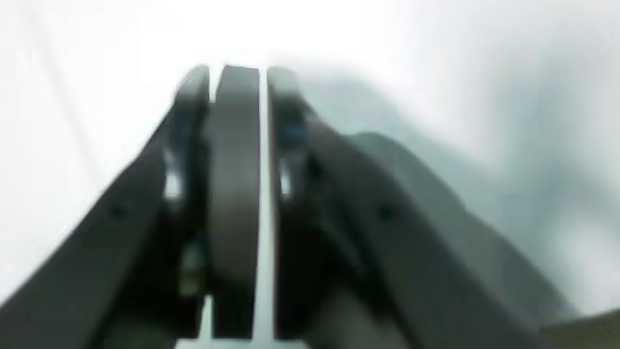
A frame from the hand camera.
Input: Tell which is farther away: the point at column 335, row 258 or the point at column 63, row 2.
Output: The point at column 63, row 2, I'd say.
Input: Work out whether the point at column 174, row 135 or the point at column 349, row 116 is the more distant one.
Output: the point at column 349, row 116
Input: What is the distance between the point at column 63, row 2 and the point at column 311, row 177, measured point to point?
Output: Estimated: 107 millimeters.
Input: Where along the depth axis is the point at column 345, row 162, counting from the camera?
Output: 94 millimeters or so.
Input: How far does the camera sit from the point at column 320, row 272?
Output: It's about 92 millimeters away.
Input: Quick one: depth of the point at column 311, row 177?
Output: 92 millimeters.
